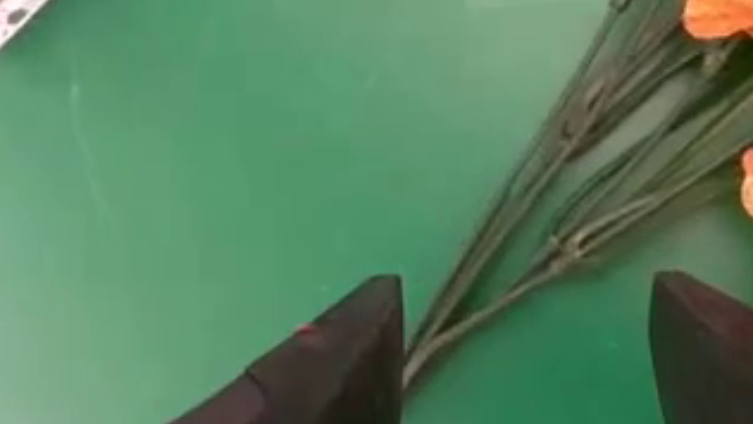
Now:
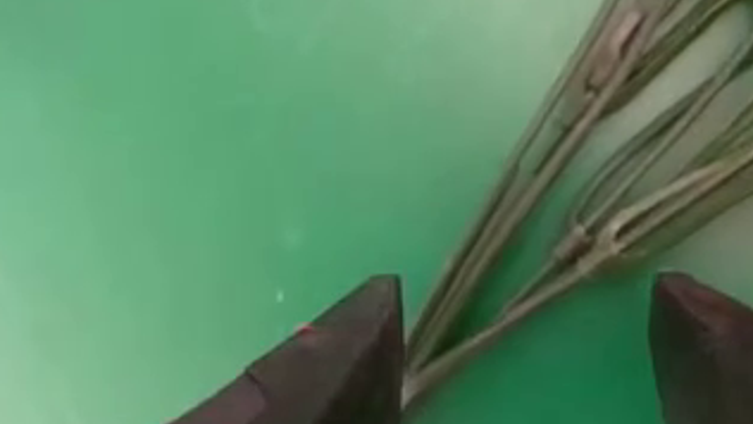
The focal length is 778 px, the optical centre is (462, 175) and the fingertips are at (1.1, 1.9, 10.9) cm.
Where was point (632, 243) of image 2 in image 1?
[590, 251]
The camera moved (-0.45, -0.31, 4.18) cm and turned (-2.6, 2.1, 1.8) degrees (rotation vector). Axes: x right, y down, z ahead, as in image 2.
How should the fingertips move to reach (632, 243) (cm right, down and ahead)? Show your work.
In image 1: (590, 251)
Lens distortion: small
Without the rotation = (590, 251) rotated by (2.6, -2.1, -1.8) degrees = (562, 212)
Shift in x = 562 - 632 = -70 px
Pixels from centre = 562 - 462 = 100 px
Depth = (focal length × move right - pixels from centre × move ahead) / shift = (778 × (-0.45) - 100 × 4.18) / (-70) = (-350.1 - 418) / (-70) = -768.1 / (-70) = 11.0 cm
Right of the camera = (x - centre x) × depth / focal length = (632 - 462) × 11.0 / 778 = 2.4 cm
Down from the camera = (y - centre y) × depth / focal length = (243 - 175) × 11.0 / 778 = 1.0 cm
Offset = (right, down, depth) - fingertips = (2.4, 1.0, 11.0) - (1.1, 1.9, 10.9) = (1.3, -0.9, 0.1) cm
Would closing now pinch that exact spot? yes
